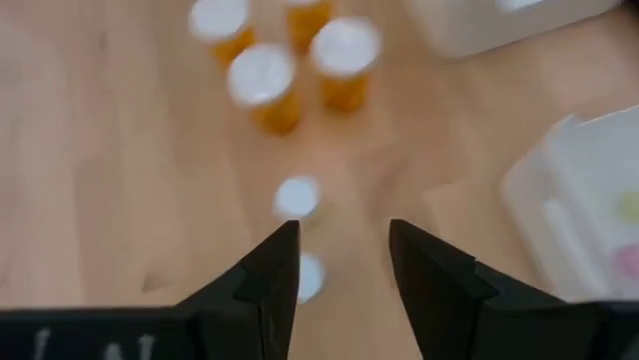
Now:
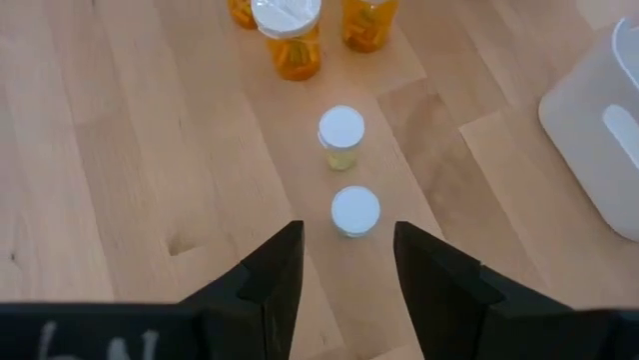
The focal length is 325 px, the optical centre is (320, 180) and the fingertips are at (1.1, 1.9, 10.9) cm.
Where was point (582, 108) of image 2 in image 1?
[531, 195]
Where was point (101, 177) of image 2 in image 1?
[90, 212]
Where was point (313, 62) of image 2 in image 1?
[291, 120]
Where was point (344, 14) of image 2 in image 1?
[319, 81]
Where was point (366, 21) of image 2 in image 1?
[338, 91]
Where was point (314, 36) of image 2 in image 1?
[289, 101]
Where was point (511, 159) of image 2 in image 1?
[471, 231]
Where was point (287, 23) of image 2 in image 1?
[262, 92]
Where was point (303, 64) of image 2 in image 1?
[281, 123]
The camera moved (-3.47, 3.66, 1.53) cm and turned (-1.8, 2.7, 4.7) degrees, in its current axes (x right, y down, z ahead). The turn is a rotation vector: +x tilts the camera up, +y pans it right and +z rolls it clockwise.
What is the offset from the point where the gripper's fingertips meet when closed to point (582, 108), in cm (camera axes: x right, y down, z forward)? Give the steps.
Same point in image 1: (531, 195)
Lens distortion: small
Corrected for the turn = (531, 195) rotated by (1.8, -2.7, -4.7) degrees = (510, 168)
Disparity in x = 510 − 582 = -72 px
Pixels from centre = 510 − 320 = 190 px
Depth = (focal length × move right − pixels from centre × move ahead) ÷ disparity = (325 × (-3.47) − 190 × 1.53) ÷ (-72) = (-1127.75 − 290.7) ÷ (-72) = -1418.45 ÷ (-72) = 19.7 cm
Right of the camera ≈ 16.1 cm
Down from the camera ≈ -4.4 cm
From the fingertips = (right, down, depth) − fingertips = (16.1, -4.4, 19.7) − (1.1, 1.9, 10.9) = (15.0, -6.3, 8.8) cm
Between the fingers? no
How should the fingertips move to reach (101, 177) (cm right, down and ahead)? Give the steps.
Same point in image 1: (90, 212)
Lens distortion: small
Corrected for the turn = (90, 212) rotated by (1.8, -2.7, -4.7) degrees = (70, 223)
Disparity in y = 223 − 177 = 46 px
Pixels from centre = 223 − 180 = 43 px
Depth = (focal length × move down − pixels from centre × move ahead) ÷ disparity = (325 × 3.66 − 43 × 1.53) ÷ 46 = (1189.5 − 65.79) ÷ 46 = 1123.71 ÷ 46 = 24.4 cm
Right of the camera ≈ -16.7 cm
Down from the camera ≈ -0.2 cm
From the fingertips = (right, down, depth) − fingertips = (-16.7, -0.2, 24.4) − (1.1, 1.9, 10.9) = (-17.8, -2.1, 13.5) cm
Between the fingers? no
